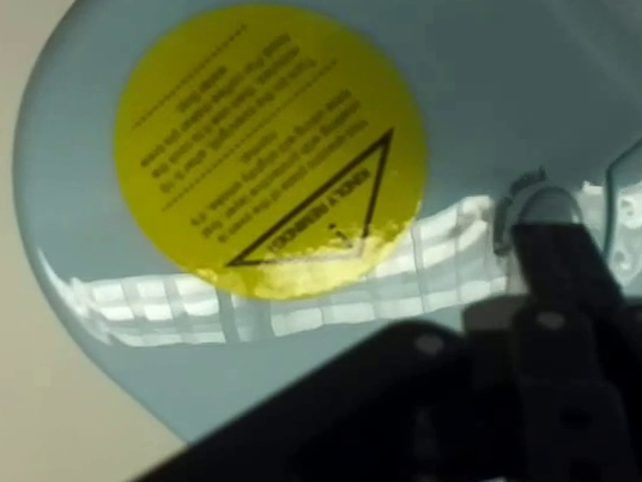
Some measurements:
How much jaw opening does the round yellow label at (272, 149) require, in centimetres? 6.4 centimetres
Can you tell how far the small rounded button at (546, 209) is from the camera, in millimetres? 179 millimetres
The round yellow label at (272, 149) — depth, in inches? 7.1 inches
